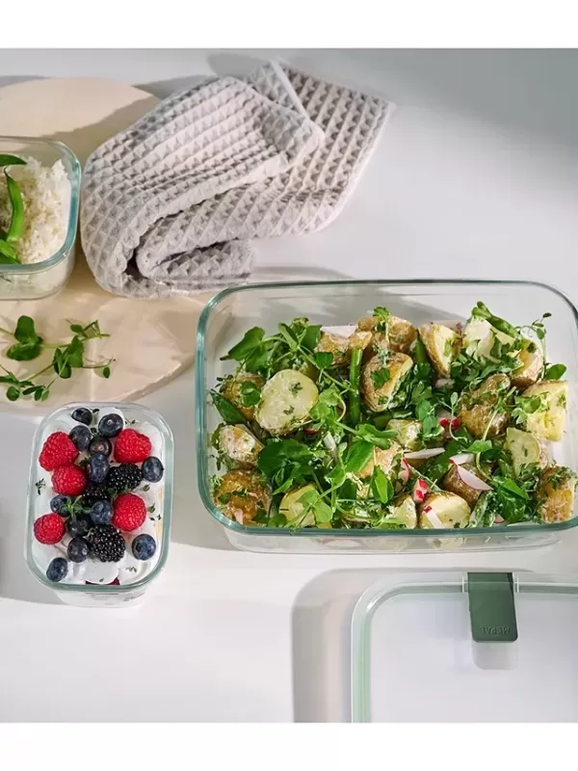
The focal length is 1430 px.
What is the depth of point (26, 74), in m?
1.028
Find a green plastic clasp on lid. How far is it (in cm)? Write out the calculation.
Location: (492, 607)
Edges: (486, 572), (497, 642)
Size in pixels = sqrt((497 - 486)^2 + (642 - 572)^2) = 71 px
True size: about 4.4 cm
Distance = focal length * true size / size in pixels = 1430 * 4.4 / 71 = 88.6 cm
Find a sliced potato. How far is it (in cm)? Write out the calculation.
Location: (285, 402)
Edges: (266, 430), (304, 375)
Size in pixels = sqrt((304 - 266)^2 + (430 - 375)^2) = 67 px
True size: about 4.2 cm
Distance = focal length * true size / size in pixels = 1430 * 4.2 / 67 = 89.6 cm
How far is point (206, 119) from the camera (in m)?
0.989
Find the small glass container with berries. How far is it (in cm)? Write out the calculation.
Location: (100, 502)
Edges: (91, 606), (110, 404)
Size in pixels = sqrt((110 - 91)^2 + (606 - 404)^2) = 203 px
True size: about 12.2 cm
Distance = focal length * true size / size in pixels = 1430 * 12.2 / 203 = 85.9 cm
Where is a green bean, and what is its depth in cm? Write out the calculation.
Location: (355, 385)
Edges: (354, 425), (355, 348)
Size in pixels = sqrt((355 - 354)^2 + (425 - 348)^2) = 77 px
True size: about 4.9 cm
Distance = focal length * true size / size in pixels = 1430 * 4.9 / 77 = 91.0 cm
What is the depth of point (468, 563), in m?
0.916
